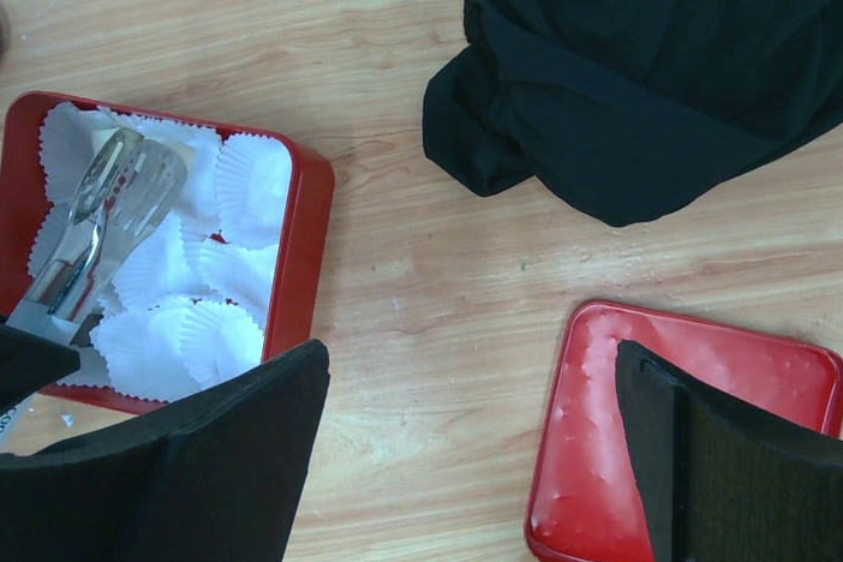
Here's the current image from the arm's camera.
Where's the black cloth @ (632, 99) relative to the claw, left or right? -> Right.
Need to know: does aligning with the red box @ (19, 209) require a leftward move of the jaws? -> Yes.
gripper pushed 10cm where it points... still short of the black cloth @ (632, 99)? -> Yes.
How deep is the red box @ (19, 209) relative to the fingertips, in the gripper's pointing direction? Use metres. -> 0.165m.
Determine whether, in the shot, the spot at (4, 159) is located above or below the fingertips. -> Above.
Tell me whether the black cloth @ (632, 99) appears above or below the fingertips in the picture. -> Above.
